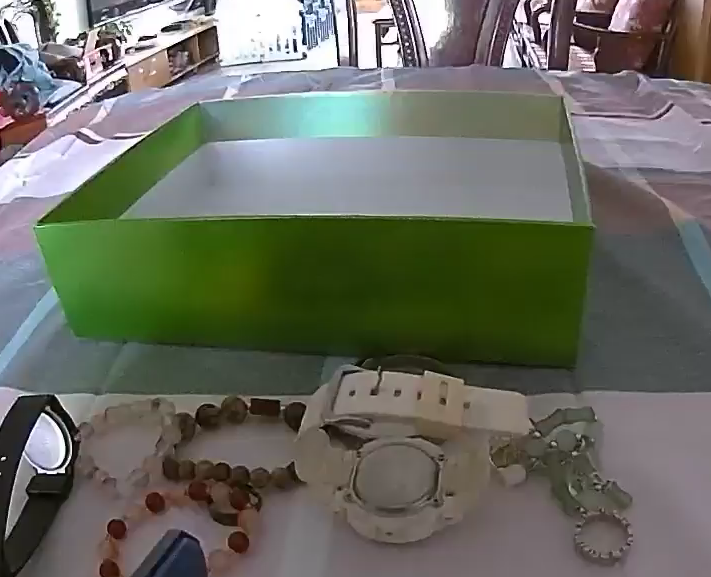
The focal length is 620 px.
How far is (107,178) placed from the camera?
35.5 cm

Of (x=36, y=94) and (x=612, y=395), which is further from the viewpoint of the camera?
(x=36, y=94)

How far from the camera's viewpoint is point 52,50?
3.098 meters

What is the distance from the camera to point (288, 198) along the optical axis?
43.8cm

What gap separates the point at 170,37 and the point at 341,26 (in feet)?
12.350

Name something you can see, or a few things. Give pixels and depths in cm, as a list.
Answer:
- empty green box [316, 268]: 26.5 cm

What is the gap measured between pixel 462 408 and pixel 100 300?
0.210 metres

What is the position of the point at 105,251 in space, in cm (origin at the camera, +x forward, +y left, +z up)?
(28.7, 12.4, 2.0)

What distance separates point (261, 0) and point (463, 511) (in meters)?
5.075

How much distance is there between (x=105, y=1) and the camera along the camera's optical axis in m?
3.872

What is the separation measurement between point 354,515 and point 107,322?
18.2 cm

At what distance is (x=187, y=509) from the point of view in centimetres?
22.3

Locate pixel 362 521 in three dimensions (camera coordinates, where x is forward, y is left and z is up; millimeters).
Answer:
(206, -1, -81)

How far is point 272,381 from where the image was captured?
283 mm

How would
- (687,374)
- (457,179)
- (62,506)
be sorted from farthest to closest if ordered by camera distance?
1. (457,179)
2. (687,374)
3. (62,506)

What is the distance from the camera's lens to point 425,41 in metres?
1.038

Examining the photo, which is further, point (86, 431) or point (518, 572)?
point (86, 431)

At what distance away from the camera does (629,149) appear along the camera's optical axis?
0.499 m
